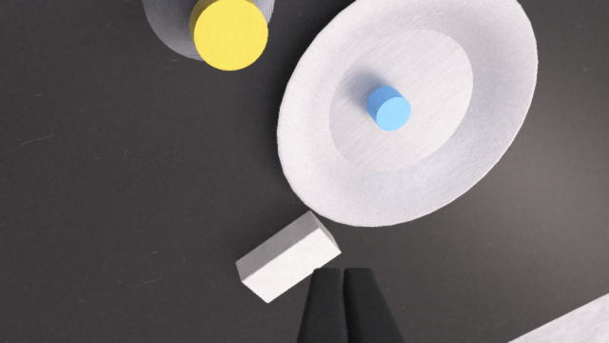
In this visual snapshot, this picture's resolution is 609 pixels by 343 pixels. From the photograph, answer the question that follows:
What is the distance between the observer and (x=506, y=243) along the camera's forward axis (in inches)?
24.65

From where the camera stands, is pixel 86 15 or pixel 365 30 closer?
pixel 86 15

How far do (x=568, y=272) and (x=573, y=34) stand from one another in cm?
35.6

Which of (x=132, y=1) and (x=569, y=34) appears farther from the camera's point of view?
(x=569, y=34)

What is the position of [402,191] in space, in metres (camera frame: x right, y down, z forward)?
(0.094, 0.019, 0.507)

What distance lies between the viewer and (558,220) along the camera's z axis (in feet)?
2.074

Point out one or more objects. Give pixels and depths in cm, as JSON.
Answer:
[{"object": "box", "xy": [287, 257], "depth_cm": 48.7}, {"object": "plate", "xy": [446, 89], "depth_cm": 46.5}, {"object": "cylinder", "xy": [388, 108], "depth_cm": 43.1}]

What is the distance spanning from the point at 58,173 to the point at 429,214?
0.354 m

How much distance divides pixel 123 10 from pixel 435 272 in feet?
1.439

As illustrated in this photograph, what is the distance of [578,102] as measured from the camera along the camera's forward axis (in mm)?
530

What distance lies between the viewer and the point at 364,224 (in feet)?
1.639

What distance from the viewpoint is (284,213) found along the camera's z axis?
0.493m

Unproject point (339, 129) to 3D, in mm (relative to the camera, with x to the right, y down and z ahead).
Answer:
(29, -36, 453)

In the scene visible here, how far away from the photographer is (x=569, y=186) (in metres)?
0.602

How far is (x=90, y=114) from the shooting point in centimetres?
38.3

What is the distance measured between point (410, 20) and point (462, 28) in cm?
4.9

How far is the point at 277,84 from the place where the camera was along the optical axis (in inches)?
16.36

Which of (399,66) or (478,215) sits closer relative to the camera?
(399,66)
